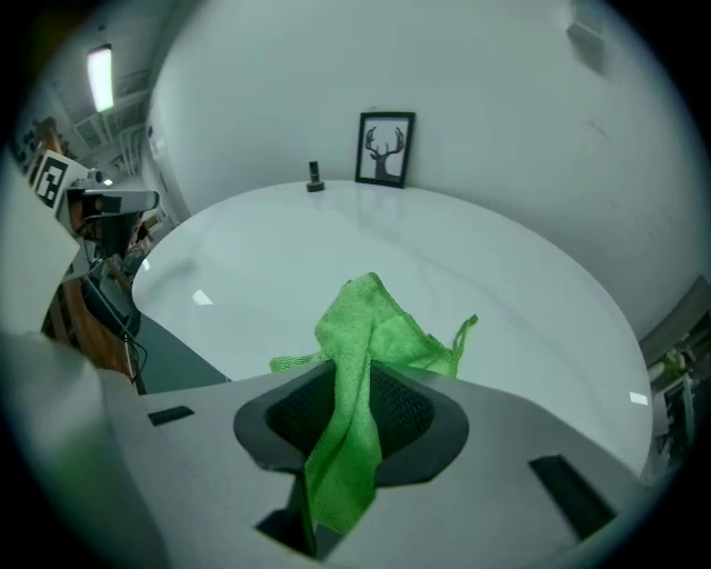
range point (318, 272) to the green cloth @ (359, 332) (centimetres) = 9.7
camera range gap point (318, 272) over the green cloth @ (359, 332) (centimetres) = 7.2
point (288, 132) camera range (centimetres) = 47.3
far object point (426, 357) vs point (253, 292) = point (253, 292)
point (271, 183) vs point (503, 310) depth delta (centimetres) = 50.6
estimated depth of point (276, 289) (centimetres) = 17.0
